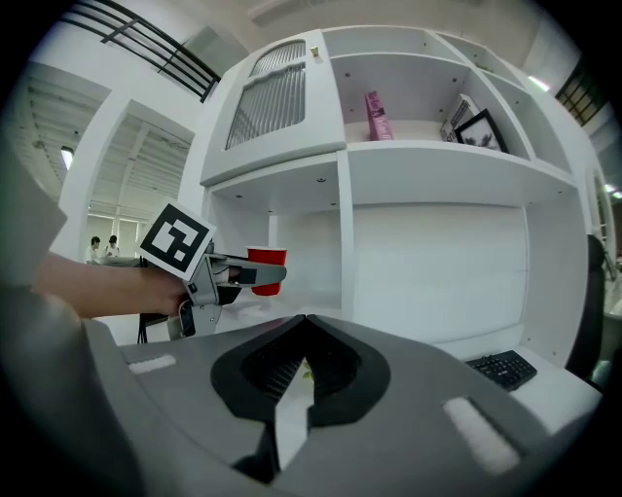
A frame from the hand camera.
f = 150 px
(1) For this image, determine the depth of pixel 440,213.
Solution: Around 0.344 m
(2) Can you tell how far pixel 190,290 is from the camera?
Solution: Around 0.123 m
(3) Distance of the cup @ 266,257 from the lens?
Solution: Around 0.221 m
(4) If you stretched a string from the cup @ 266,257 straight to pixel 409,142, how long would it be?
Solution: Around 0.269 m
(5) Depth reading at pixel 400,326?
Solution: Around 0.379 m
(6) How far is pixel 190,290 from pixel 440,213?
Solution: Around 0.568 m
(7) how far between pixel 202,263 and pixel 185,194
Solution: Around 1.241 m
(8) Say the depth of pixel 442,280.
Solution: Around 0.342 m
